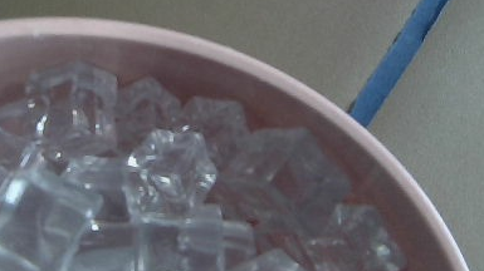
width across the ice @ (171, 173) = 2.5 centimetres
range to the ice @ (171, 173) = 16.2 centimetres
